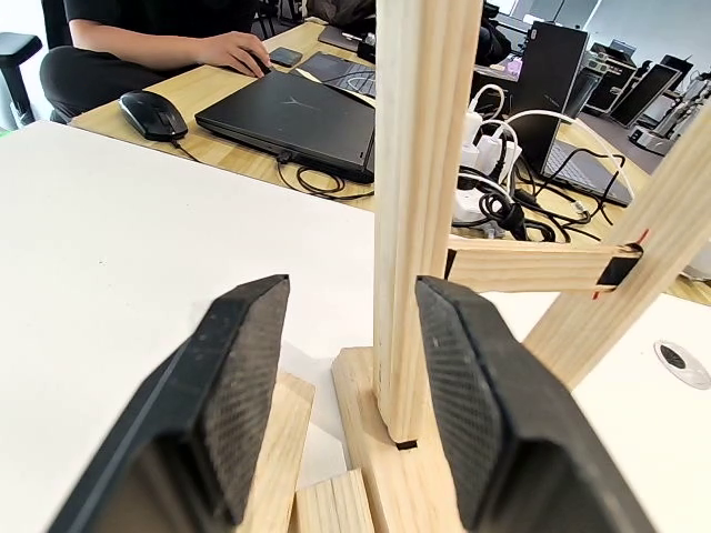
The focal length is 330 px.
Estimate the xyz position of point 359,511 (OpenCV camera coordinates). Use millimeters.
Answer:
(3, 104, 148)

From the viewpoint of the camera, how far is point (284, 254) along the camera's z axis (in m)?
0.277

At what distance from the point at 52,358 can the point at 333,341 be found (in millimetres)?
155

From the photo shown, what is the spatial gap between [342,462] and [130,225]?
0.228 metres

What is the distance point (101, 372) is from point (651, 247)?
0.278 metres

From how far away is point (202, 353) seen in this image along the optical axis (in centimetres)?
6.0

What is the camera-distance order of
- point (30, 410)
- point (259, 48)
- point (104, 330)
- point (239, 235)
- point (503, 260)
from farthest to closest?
1. point (259, 48)
2. point (239, 235)
3. point (104, 330)
4. point (30, 410)
5. point (503, 260)

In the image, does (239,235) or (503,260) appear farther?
(239,235)

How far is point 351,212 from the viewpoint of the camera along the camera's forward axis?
35.2 centimetres

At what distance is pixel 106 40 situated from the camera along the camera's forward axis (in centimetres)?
61.3

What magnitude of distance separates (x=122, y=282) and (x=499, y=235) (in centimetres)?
36.9

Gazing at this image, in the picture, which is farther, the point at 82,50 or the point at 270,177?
the point at 82,50

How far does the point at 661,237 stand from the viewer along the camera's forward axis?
0.150 meters

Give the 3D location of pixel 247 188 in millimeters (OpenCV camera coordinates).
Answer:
(-105, -86, 334)

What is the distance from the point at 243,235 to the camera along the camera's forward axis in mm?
282

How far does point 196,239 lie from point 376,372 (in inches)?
7.23

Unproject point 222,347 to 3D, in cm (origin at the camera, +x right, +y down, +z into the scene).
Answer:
(-2.3, 1.3, 6.0)

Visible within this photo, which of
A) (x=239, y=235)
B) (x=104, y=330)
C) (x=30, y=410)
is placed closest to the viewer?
(x=30, y=410)

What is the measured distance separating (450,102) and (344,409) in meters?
0.162

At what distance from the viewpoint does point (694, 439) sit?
0.247 metres

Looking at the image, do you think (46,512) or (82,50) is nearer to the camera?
(46,512)

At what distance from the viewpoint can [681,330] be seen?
33.9cm

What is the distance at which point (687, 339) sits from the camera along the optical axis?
331 mm
